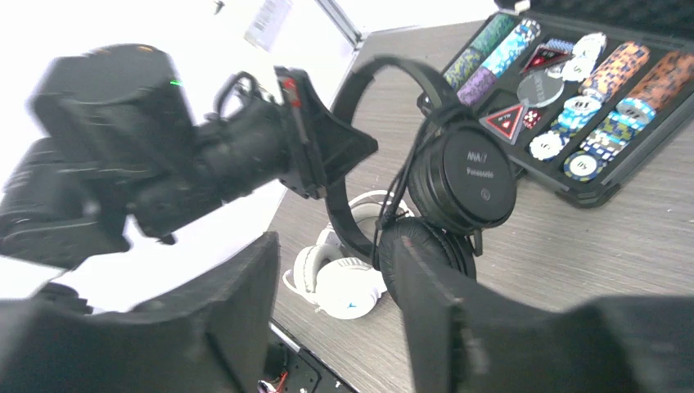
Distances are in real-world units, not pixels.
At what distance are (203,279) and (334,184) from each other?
223mm

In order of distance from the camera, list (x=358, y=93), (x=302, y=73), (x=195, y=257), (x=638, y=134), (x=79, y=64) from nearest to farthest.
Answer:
(x=79, y=64) → (x=302, y=73) → (x=358, y=93) → (x=638, y=134) → (x=195, y=257)

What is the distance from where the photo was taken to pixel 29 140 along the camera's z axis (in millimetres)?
571

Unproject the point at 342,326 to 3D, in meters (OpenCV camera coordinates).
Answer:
(0.000, 0.211, 0.595)

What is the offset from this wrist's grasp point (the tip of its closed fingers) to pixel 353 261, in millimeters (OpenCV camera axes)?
(19, 74, 387)

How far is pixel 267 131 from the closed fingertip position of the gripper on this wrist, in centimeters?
13.7

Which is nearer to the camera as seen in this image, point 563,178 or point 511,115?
point 563,178

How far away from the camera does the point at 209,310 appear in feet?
0.242

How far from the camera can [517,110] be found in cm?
50.2

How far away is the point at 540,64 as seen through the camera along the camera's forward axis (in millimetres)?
497

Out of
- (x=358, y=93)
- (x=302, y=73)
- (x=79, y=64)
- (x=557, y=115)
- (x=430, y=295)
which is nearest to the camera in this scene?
(x=430, y=295)

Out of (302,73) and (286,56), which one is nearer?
(302,73)

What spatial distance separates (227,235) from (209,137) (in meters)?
0.663

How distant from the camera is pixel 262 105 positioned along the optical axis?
257mm

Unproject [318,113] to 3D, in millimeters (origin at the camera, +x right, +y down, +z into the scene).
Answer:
(-19, -68, 275)

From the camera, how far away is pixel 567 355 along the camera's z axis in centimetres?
4.2

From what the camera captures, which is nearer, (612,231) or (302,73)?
(302,73)

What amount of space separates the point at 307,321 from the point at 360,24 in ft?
2.415

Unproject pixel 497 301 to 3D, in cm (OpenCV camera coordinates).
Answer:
(3.4, 2.2, 7.7)

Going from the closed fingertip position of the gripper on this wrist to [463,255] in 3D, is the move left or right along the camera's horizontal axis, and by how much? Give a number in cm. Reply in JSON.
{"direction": "right", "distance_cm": 7.7}

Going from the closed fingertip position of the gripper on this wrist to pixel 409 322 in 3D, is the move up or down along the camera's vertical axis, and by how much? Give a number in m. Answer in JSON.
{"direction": "down", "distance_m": 0.022}

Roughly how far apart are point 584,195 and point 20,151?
819 millimetres

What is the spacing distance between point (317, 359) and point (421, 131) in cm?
49.9

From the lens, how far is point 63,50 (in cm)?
57.5

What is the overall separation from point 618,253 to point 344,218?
33.1 cm

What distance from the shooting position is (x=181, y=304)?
77 mm

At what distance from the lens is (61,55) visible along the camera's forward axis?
0.575 metres
